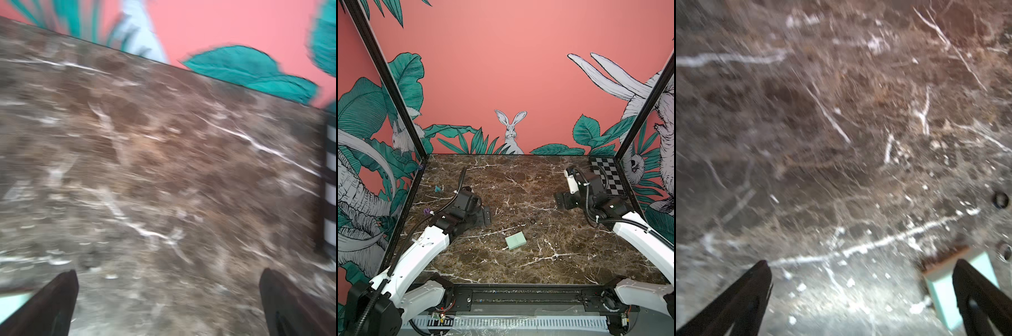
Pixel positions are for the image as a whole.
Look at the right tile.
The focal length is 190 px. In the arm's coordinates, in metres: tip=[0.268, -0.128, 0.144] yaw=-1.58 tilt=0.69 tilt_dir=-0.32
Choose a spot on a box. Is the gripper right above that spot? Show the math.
Box: pixel (944, 288)
Spot straight below the gripper: (831, 230)
Error right in the image ≈ 0.135 m
Error up in the image ≈ -0.066 m
Image right, in the arm's axes = (cos(yaw), sin(yaw)) = (cos(-1.58), sin(-1.58)) = (-0.009, -1.000)
Image up, in the arm's axes = (-sin(yaw), cos(yaw)) = (1.000, -0.009)
Move = error right * image right + error up * image up = 0.135 * (-0.009, -1.000) + (-0.066) * (1.000, -0.009) = (-0.067, -0.134) m
New position = tip + move = (0.268, -0.128) + (-0.067, -0.134) = (0.201, -0.262) m
Length of the move = sqrt((-0.067)^2 + (-0.134)^2) = 0.150 m
Lined up (within 0.02 m)? 0.150 >= 0.02, so no
